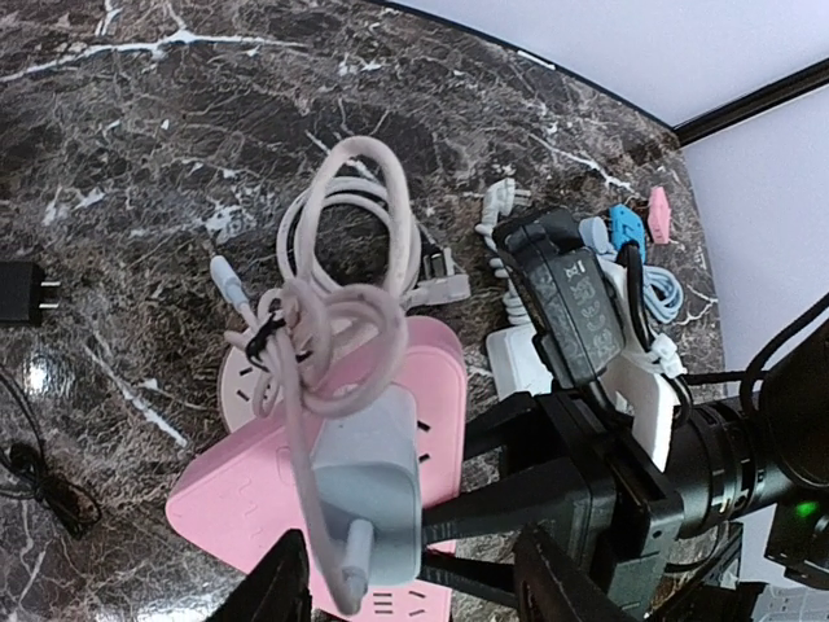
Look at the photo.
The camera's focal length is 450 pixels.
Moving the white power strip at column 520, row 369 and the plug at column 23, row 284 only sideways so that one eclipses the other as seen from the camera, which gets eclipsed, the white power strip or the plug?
The white power strip.
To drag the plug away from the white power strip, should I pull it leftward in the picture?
Yes.
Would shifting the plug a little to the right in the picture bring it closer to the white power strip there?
Yes.
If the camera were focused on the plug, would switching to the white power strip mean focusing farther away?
Yes.
